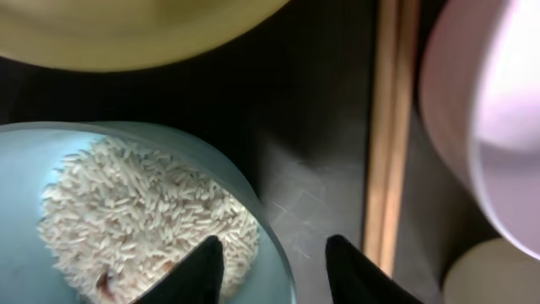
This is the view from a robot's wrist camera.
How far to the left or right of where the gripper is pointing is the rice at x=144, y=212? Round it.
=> left by 5 centimeters
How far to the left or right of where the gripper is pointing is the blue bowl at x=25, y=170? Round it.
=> left by 9 centimeters
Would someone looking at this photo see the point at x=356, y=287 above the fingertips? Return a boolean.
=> false
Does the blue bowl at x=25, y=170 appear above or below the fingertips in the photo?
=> above
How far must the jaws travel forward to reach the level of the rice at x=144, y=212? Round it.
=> 2 centimeters
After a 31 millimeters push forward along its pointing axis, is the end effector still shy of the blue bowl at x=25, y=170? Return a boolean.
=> false
